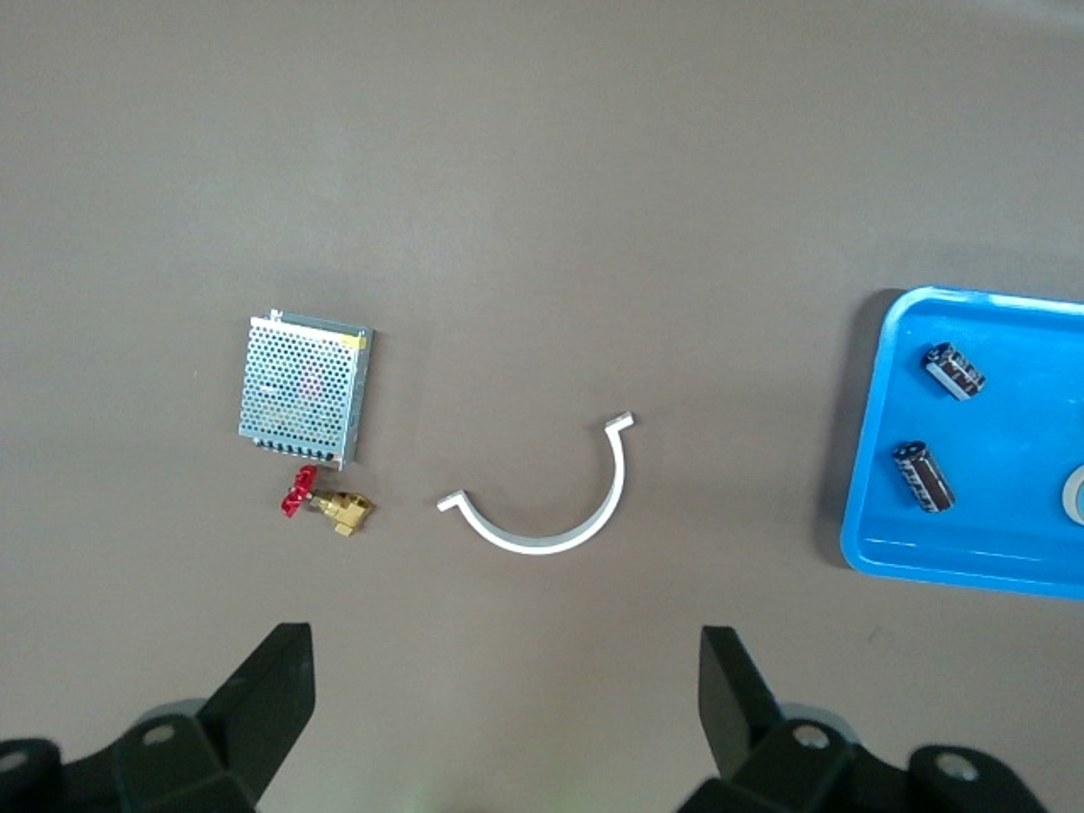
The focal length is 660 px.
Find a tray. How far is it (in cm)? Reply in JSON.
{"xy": [1006, 444], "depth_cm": 60.5}
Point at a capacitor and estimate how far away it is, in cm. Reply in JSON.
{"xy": [912, 456], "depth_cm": 58.6}
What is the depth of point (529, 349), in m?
0.609
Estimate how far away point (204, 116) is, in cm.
58.6
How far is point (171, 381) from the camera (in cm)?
62.7
